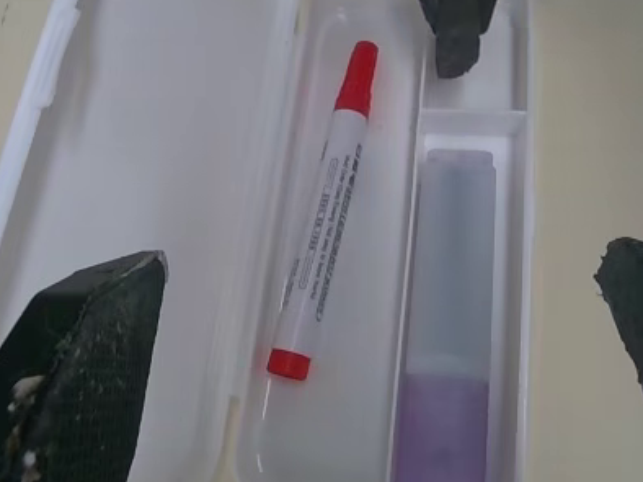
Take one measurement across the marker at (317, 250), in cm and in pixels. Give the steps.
True span ≈ 12.7 cm
Edges: (287, 378), (367, 43)
Apparent span = √((367 − 287)² + (378 − 43)²) = 344 px
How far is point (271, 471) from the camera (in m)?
0.204
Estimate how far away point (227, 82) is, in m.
0.222
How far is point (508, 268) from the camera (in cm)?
21.3
